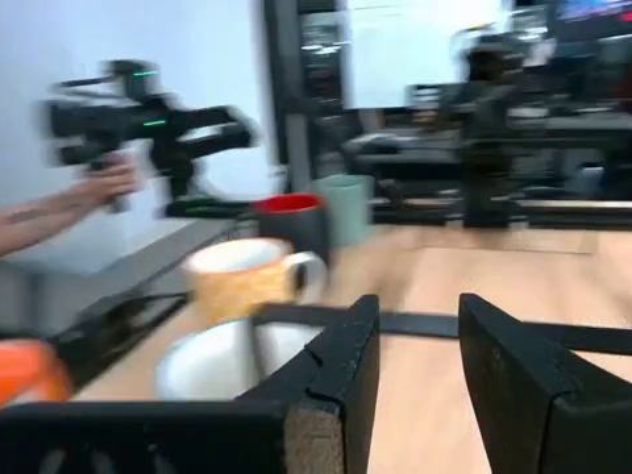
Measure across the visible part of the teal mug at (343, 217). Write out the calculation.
True span ≈ 12.0 cm
Opposite edges: (343, 174), (343, 245)
Span in the image = 245 - 174 = 71 px
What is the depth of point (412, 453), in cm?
24.8
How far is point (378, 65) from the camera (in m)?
1.248
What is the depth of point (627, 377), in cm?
34.8
